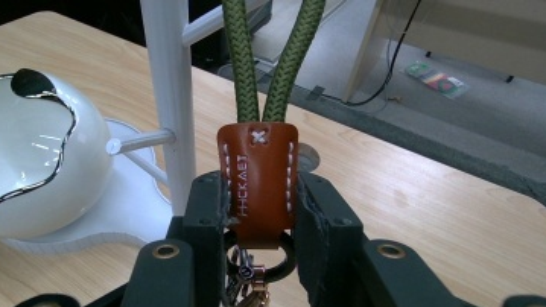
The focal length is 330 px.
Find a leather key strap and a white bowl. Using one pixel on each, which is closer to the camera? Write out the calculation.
Leather key strap: at (257, 145), depth ≈ 9.2 cm
White bowl: at (19, 161), depth ≈ 30.5 cm
Comparison: 9.2 < 30.5
Closer to the camera: leather key strap
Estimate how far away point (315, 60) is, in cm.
174.8
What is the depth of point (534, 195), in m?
1.191
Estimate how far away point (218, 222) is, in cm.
7.8
